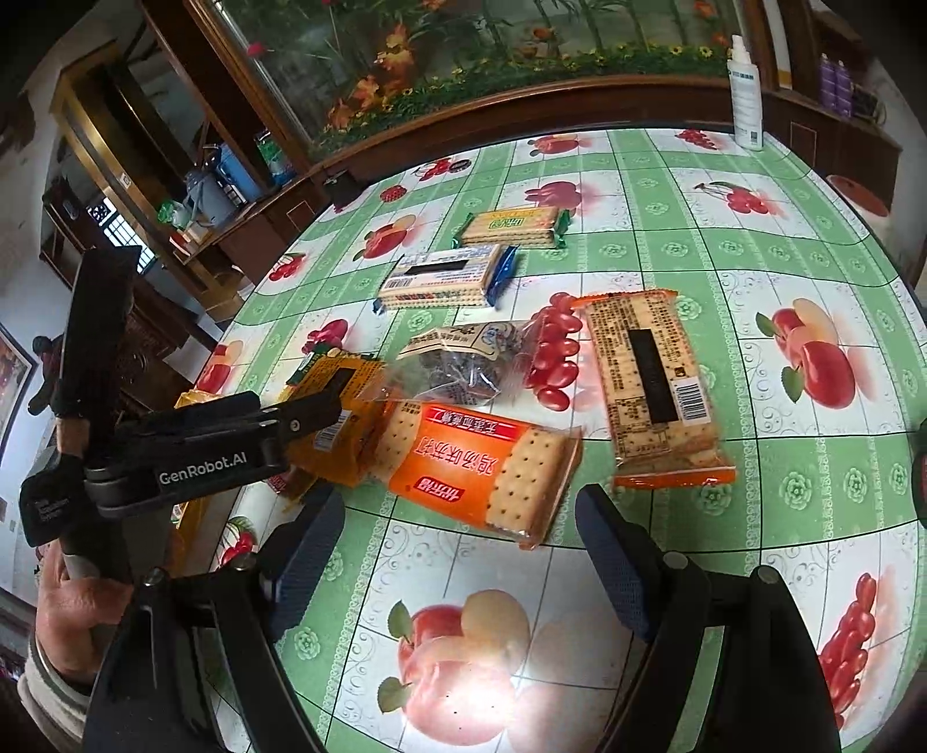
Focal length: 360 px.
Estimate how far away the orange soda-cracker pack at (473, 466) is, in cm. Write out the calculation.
Actual span ≈ 5.6 cm
Endpoints: (460, 520), (487, 414)
Apparent span = √((487 - 460)² + (520 - 414)²) = 109 px
Depth = focal length × actual span / apparent span = 360 × 5.6 / 109 = 18.5 cm
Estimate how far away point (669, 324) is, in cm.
17.2
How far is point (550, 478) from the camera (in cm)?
15.6
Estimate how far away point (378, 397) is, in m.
0.213
